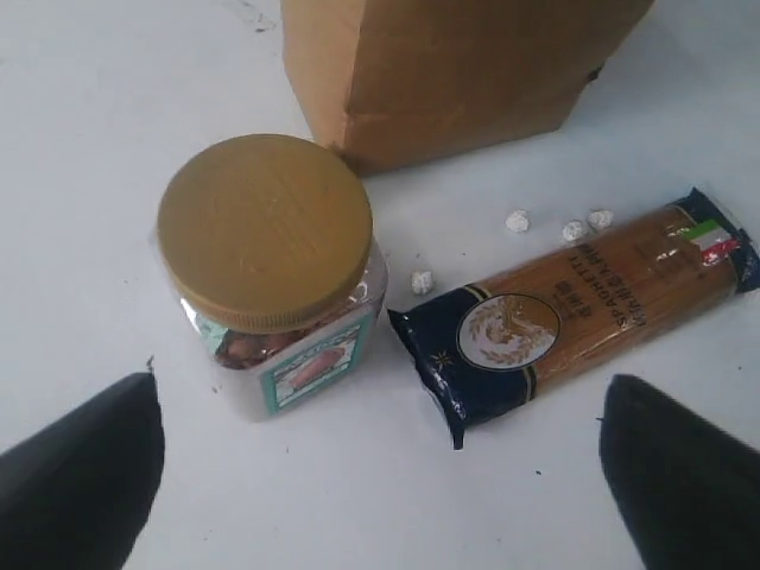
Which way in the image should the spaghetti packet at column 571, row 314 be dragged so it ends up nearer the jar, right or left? left
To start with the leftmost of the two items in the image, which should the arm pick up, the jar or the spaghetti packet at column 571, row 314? the jar
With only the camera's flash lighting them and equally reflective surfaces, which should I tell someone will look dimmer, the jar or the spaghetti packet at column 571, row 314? the spaghetti packet
